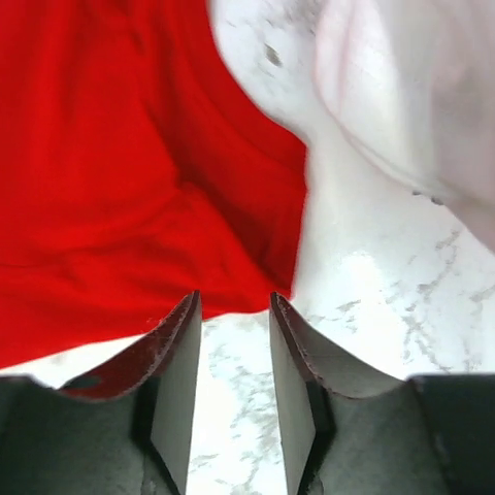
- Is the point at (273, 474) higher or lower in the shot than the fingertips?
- lower
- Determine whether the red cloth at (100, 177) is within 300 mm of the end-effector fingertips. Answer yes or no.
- yes
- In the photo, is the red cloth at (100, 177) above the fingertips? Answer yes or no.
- yes
